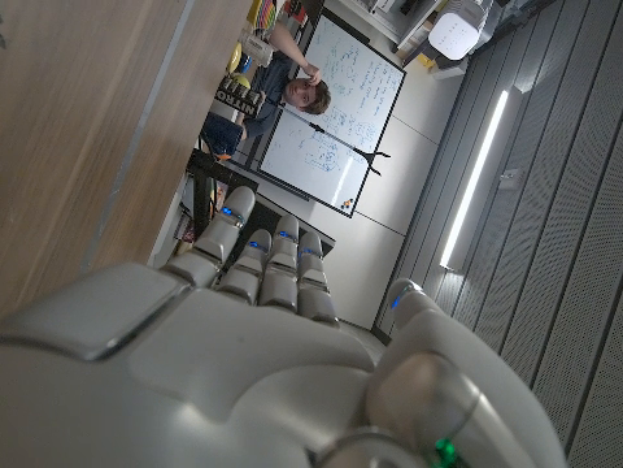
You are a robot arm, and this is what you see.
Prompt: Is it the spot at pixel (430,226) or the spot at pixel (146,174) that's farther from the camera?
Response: The spot at pixel (430,226).

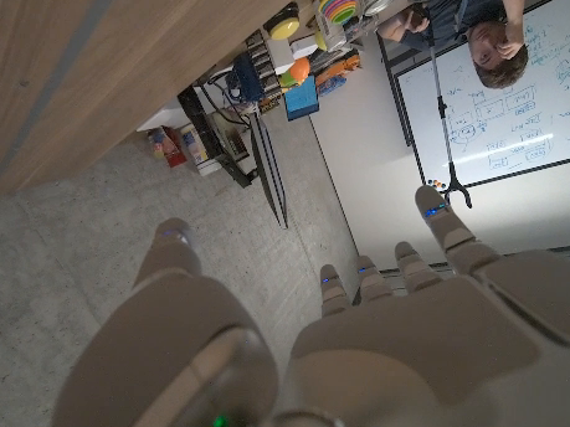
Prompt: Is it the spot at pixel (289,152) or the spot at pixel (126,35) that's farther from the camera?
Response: The spot at pixel (289,152).

